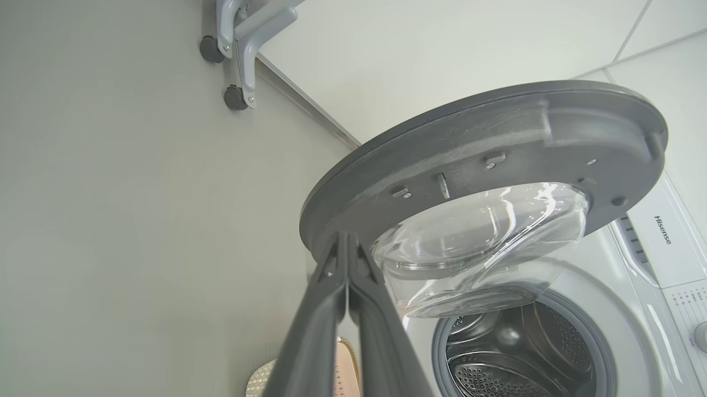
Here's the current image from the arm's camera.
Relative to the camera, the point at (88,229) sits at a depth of 36.2 cm.
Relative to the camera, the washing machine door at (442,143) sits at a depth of 22.1 cm.
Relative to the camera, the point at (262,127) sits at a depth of 79.5 cm.
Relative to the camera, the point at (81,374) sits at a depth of 30.8 cm.
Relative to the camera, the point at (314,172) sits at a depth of 98.3 cm.
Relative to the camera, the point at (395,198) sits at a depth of 26.0 cm.
